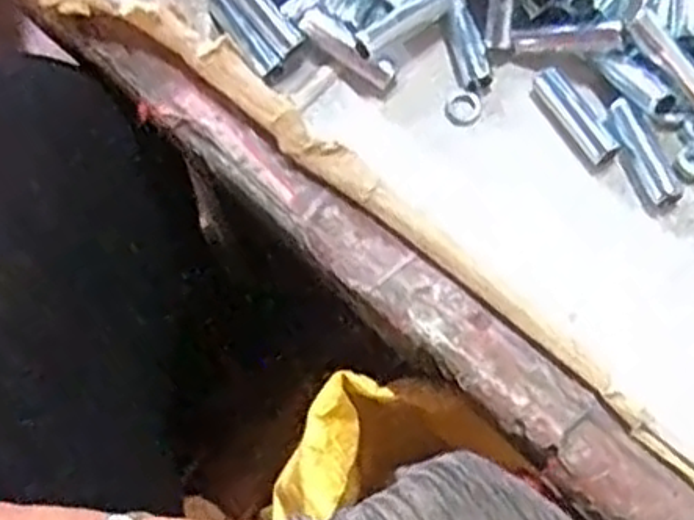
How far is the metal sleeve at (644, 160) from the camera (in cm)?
34.9
